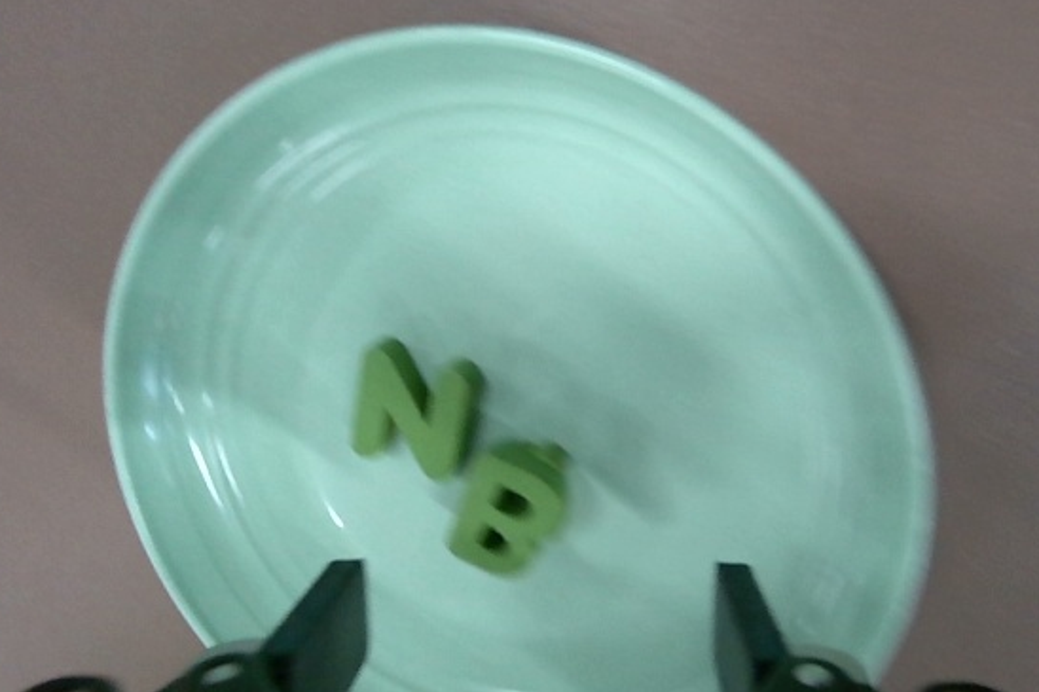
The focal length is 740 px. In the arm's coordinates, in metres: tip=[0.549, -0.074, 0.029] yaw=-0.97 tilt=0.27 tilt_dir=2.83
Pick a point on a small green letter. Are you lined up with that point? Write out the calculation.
Small green letter: pixel (512, 509)
Going straight down, the gripper lands at: (572, 539)
Error right in the image ≈ -0.010 m
Error up in the image ≈ 0.017 m
Image right, in the arm's axes = (cos(yaw), sin(yaw)) = (cos(-0.97), sin(-0.97)) = (0.565, -0.825)
Image up, in the arm's axes = (-sin(yaw), cos(yaw)) = (0.825, 0.565)
Move = error right * image right + error up * image up = -0.010 * (0.565, -0.825) + 0.017 * (0.825, 0.565) = (0.008, 0.018) m
Target = tip + move = (0.549, -0.074) + (0.008, 0.018) = (0.557, -0.056) m
Distance to move = sqrt(0.008^2 + 0.018^2) = 0.01970 m
Lined up (within 0.02 m)? 0.01970 < 0.02, so yes
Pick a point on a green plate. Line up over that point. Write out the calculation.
Green plate: pixel (512, 201)
Going straight down, the gripper lands at: (572, 539)
Error right in the image ≈ -0.012 m
Error up in the image ≈ 0.090 m
Image right, in the arm's axes = (cos(yaw), sin(yaw)) = (cos(-0.97), sin(-0.97)) = (0.565, -0.825)
Image up, in the arm's axes = (-sin(yaw), cos(yaw)) = (0.825, 0.565)
Move = error right * image right + error up * image up = -0.012 * (0.565, -0.825) + 0.090 * (0.825, 0.565) = (0.067, 0.061) m
Target = tip + move = (0.549, -0.074) + (0.067, 0.061) = (0.616, -0.013) m
Distance to move = sqrt(0.067^2 + 0.061^2) = 0.091 m
Lined up before moving (within 0.02 m)? 0.091 >= 0.02, so no
